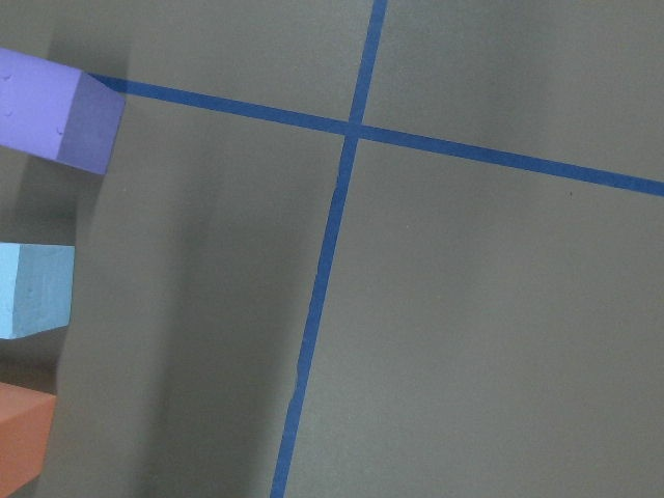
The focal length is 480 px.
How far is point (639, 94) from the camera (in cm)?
35.1
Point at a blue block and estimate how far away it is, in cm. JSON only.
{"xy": [31, 289], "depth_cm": 32.0}
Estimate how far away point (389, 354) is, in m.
0.354
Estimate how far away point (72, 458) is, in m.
0.361
